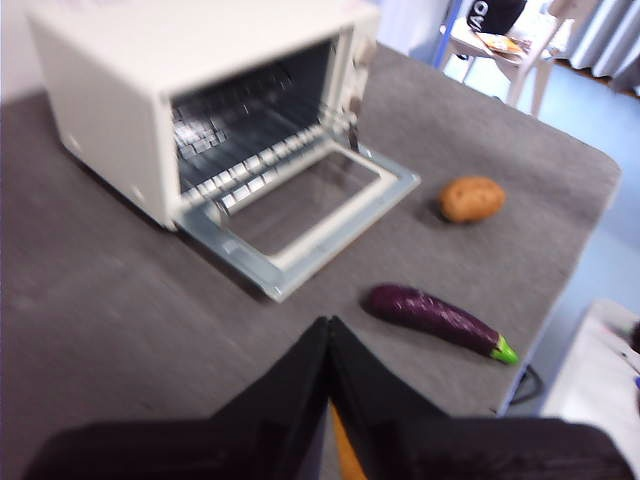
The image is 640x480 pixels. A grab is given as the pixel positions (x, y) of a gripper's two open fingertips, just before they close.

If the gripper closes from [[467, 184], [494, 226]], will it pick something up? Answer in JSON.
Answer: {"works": true}

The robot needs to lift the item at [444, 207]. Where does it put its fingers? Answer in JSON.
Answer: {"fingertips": [[439, 189], [496, 219]]}

